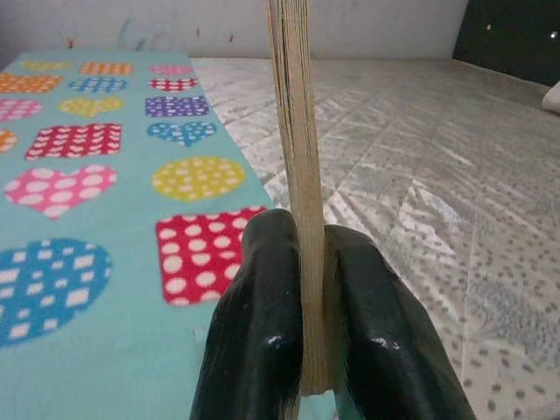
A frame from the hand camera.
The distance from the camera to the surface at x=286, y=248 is 8cm.
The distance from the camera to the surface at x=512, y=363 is 29cm.
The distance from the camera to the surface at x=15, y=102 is 70cm.
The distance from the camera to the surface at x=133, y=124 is 67cm.
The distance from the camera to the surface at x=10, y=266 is 34cm.
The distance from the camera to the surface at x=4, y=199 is 43cm.
